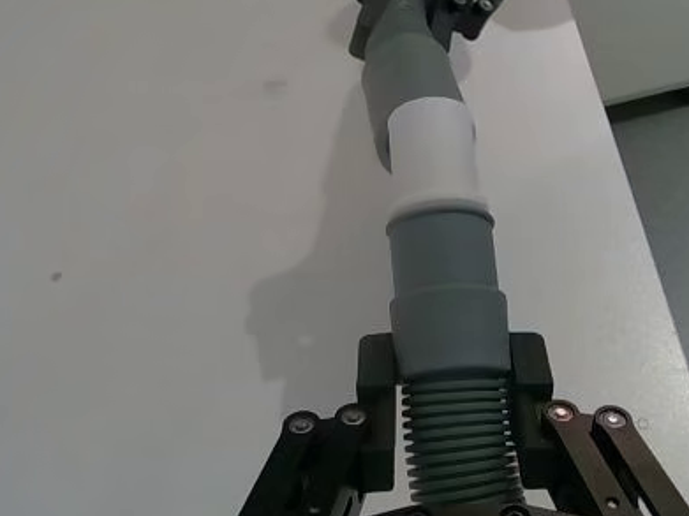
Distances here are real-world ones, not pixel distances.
Prompt: Any idea how far point (9, 418) is from point (99, 247)? Use a full sentence.
Response: Measured point to point, point (9, 418) and point (99, 247) are 10.8 cm apart.

Prompt: How far away from the viewer does point (600, 258) sit? Use a full sentence.
Response: The estimated depth of point (600, 258) from the camera is 34.0 cm.

Prompt: Looking at this photo, what's the depth of point (656, 34)? Use a full sentence.
Response: Along the camera's viewing axis, point (656, 34) is 127.1 cm out.

Prompt: What's the depth to point (659, 173)? Use a full sentence.
Response: Relative to the camera, point (659, 173) sits at a depth of 132.8 cm.

Prompt: how far is point (600, 258) from point (235, 23) in real life
Use a full sentence.
Response: The distance separating point (235, 23) and point (600, 258) is roughly 34.4 cm.

Prompt: What's the 3D distance point (656, 34) to point (291, 326)? Use a full sentence.
Response: The Euclidean distance from point (656, 34) to point (291, 326) measures 120.5 cm.

